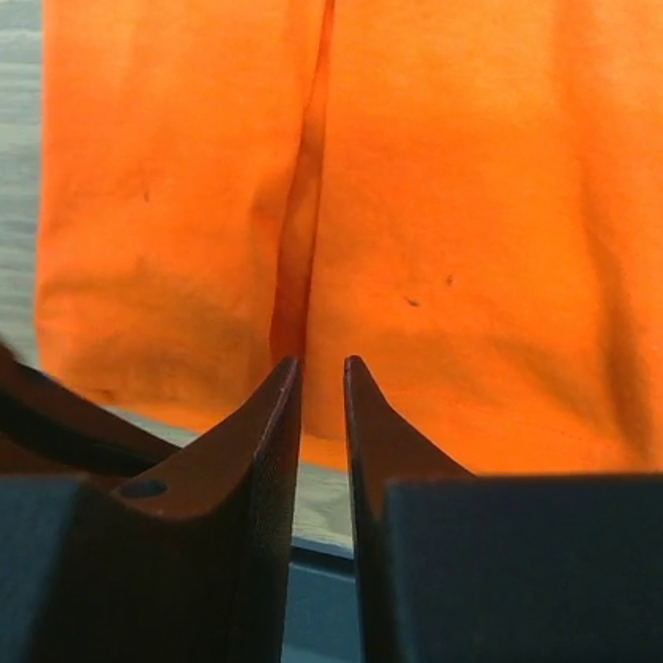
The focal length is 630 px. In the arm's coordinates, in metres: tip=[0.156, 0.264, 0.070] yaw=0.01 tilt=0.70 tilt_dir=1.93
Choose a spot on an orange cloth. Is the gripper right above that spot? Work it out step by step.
Orange cloth: pixel (430, 143)
Going straight down, the gripper lands at: (370, 319)
Gap right in the image: about 0.018 m
Gap up in the image: about 0.054 m
Image right, in the arm's axes = (cos(yaw), sin(yaw)) = (cos(0.01), sin(0.01)) = (1.000, 0.010)
Image up, in the arm's axes = (-sin(yaw), cos(yaw)) = (-0.010, 1.000)
Move = gap right * image right + gap up * image up = 0.018 * (1.000, 0.010) + 0.054 * (-0.010, 1.000) = (0.017, 0.054) m
Target = tip + move = (0.156, 0.264) + (0.017, 0.054) = (0.173, 0.318) m
Distance to move = sqrt(0.017^2 + 0.054^2) = 0.057 m
Lined up (within 0.02 m)? 0.057 >= 0.02, so no
